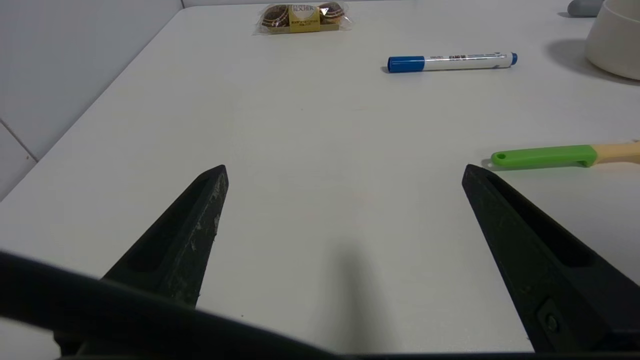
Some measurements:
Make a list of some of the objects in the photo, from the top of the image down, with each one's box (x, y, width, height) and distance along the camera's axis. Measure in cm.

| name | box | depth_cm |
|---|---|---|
| packaged chocolate | [255, 2, 97, 32] | 44.2 |
| blue and white marker | [388, 52, 130, 20] | 35.3 |

